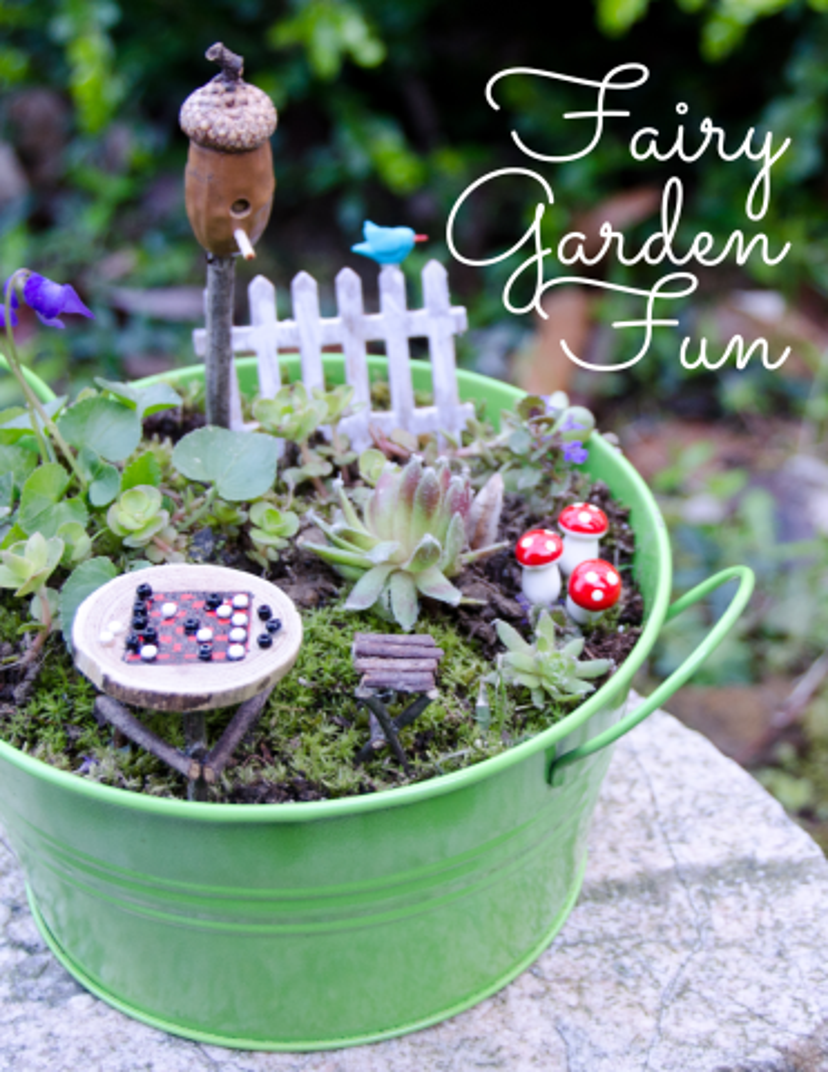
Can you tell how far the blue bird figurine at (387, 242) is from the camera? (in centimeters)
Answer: 41.3 centimeters
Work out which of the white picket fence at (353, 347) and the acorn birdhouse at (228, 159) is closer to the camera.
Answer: the acorn birdhouse
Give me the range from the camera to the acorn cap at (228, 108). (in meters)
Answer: 0.367 meters
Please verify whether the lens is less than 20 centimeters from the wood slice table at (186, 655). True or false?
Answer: false
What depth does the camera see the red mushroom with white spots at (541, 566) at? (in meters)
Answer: 0.390 meters
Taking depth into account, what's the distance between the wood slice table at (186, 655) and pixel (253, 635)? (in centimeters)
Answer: 1.6 centimeters
